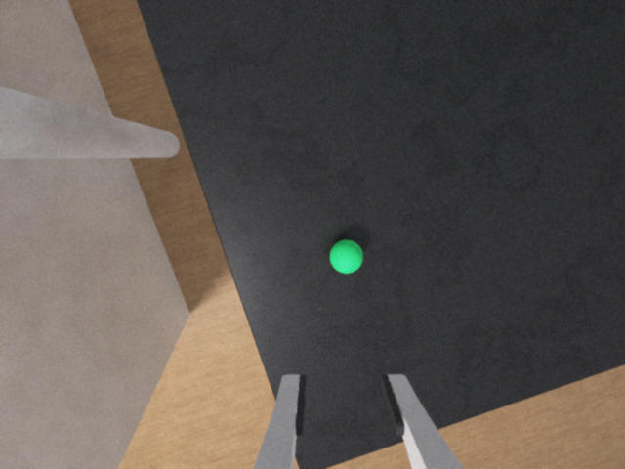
Need depth of point (74, 251) from the camera. Report lengths in millimeters.
762 millimeters
Hey, which is nearer the camera, point (304, 96) or point (232, 290)?
point (304, 96)
How far does the camera sit from point (511, 1), in millimeters?
446 millimeters
please estimate depth for the ball at (346, 256)
Report lengths in millimeters.
443 millimeters
Based on this photo, what's the distance between the ball at (346, 256) and point (304, 96), in millimeters?
204 millimeters
What's the additional depth of point (487, 423) compared with point (165, 96), in millimeters?
475 millimeters
